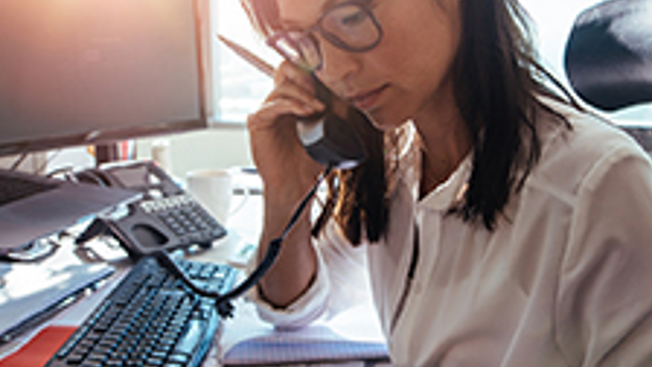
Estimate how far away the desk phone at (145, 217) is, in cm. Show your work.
Edge pixels: (78, 242), (222, 225)
True size parallel to the image plane ~ 28.5 cm
Apparent size = sqrt((222 - 78)**2 + (242 - 225)**2) = 145 px
Focal length ~ 740 px
Depth = focal length * true size / apparent size = 740 * 28.5 / 145 = 145.4 cm
